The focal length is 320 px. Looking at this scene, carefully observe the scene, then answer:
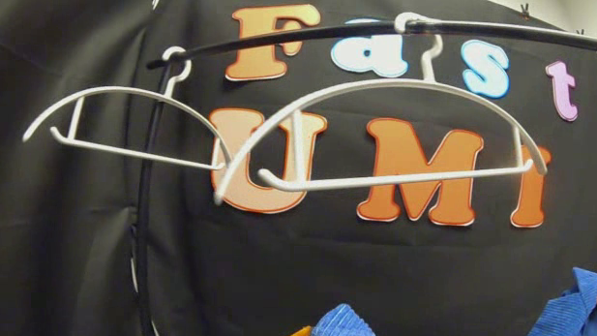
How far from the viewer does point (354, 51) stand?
2.759ft

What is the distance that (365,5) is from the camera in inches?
33.92

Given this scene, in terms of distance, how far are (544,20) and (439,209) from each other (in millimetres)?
939

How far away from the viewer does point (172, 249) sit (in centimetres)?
86.3

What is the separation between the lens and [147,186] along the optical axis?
41.6 cm

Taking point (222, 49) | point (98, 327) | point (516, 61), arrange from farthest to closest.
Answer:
1. point (516, 61)
2. point (98, 327)
3. point (222, 49)

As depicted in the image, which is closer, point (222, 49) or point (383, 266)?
point (222, 49)

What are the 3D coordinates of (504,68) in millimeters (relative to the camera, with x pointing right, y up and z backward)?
(644, 372, -776)

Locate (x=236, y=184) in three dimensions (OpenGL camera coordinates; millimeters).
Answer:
(-174, -51, -854)

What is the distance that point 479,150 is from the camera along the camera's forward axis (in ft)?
2.532

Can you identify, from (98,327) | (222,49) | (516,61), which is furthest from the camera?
(516,61)

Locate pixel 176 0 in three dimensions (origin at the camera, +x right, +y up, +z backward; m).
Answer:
(-0.460, 0.700, -0.918)

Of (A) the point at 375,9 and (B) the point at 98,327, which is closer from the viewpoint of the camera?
(B) the point at 98,327

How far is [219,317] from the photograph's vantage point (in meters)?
0.862

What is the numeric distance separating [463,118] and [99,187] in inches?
41.44

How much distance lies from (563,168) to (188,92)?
1244 mm

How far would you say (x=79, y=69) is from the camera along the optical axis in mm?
615

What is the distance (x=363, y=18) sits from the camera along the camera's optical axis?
85.6cm

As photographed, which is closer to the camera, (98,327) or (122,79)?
(98,327)

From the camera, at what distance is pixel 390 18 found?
845 millimetres

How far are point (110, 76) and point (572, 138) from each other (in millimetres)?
1488

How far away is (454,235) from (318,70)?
2.189 feet

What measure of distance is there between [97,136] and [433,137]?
0.931 m
